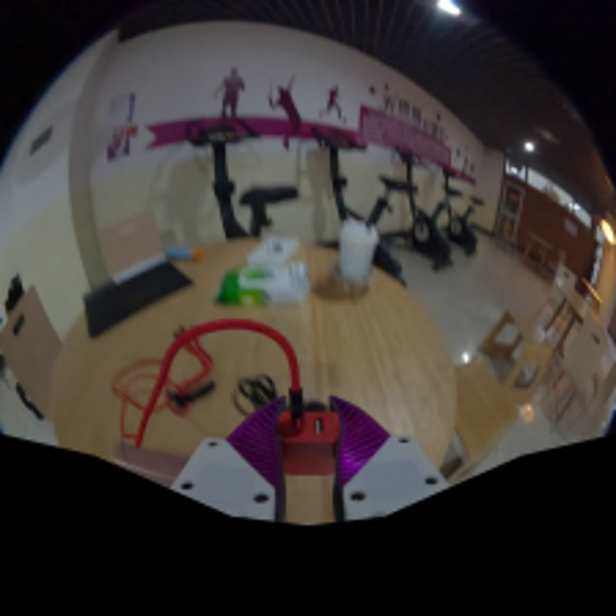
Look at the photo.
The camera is 12.0 in above the table.
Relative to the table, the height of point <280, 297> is 0.8 in.
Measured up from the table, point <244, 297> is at 0.8 in.
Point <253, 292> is 1.1 in above the table.
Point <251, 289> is 1.3 in above the table.
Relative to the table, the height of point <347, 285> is 0.8 in.
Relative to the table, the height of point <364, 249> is 4.7 in.
